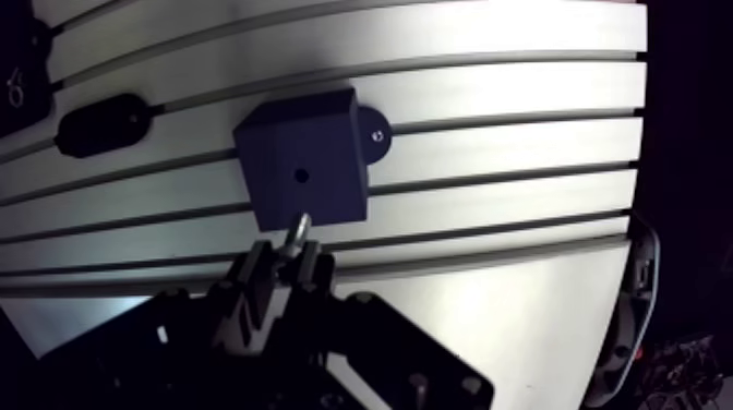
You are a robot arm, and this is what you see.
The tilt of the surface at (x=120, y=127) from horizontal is 8°.
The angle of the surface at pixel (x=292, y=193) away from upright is 89°.
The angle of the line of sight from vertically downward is 28°.
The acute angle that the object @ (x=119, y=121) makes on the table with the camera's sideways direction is 7°.
